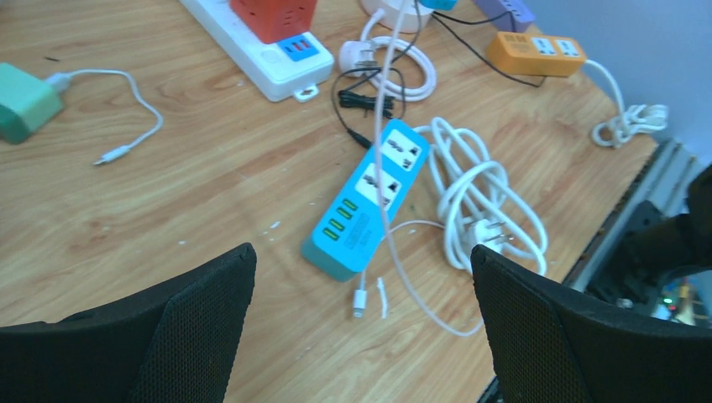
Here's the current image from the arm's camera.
Which way must the long white power strip at (285, 66) move to reach the green plug at (30, 101), left or right?
Left
Does the distance from the fingertips to the blue USB socket block at (339, 247), in a straight line, come to at most 30cm?
Yes
In the image, should the blue USB socket block at (339, 247) move up or down to reach the long white power strip at (285, 66)?
Up
The blue USB socket block at (339, 247) is the goal: which vertical direction on screen gets the green plug at (30, 101) there?
Down
